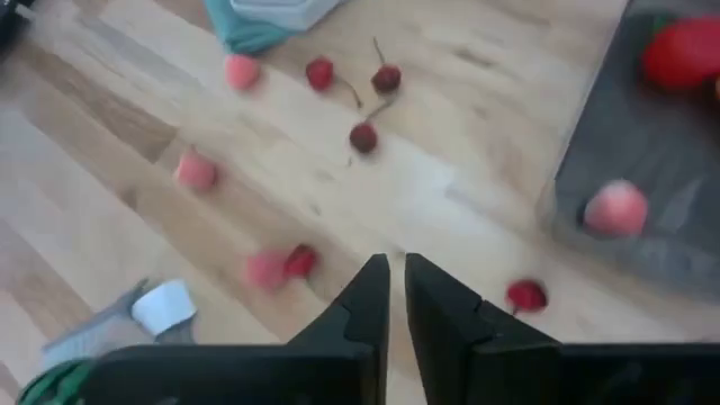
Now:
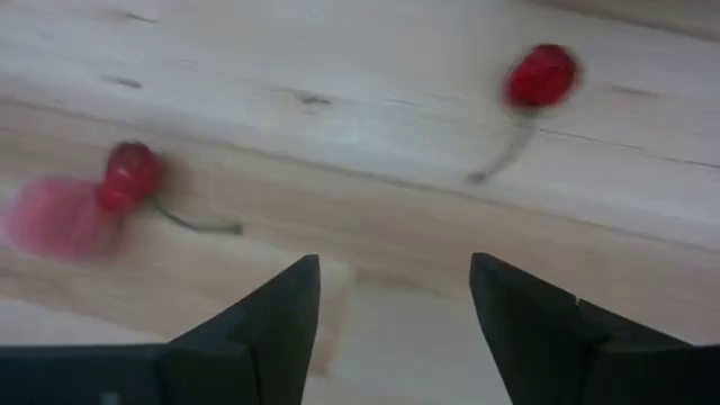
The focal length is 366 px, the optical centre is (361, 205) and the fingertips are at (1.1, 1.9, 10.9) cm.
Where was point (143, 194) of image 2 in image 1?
[303, 272]
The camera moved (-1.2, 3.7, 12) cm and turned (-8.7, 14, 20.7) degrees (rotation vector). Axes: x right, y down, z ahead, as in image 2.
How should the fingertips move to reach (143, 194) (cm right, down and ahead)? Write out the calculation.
In image 1: (303, 272)
Lens distortion: small
Corrected for the turn = (303, 272) rotated by (8.7, -14, -20.7) degrees = (229, 252)
Parallax in x = 229 - 143 = 86 px
Pixels from centre = 229 - 361 = -132 px
Depth = (focal length * move right - pixels from centre * move ahead) / parallax = (366 * (-1.2) - (-132) * 12) / 86 = (-439.2 - (-1584)) / 86 = 1144.8 / 86 = 13.3 cm
Right of the camera = (x - centre x) * depth / focal length = (143 - 361) * 13.3 / 366 = -7.9 cm
Down from the camera = (y - centre y) * depth / focal length = (194 - 205) * 13.3 / 366 = -0.4 cm
From the fingertips = (right, down, depth) - fingertips = (-7.9, -0.4, 13.3) - (1.1, 1.9, 10.9) = (-9.0, -2.3, 2.4) cm
Is that point where the fingertips would close? no
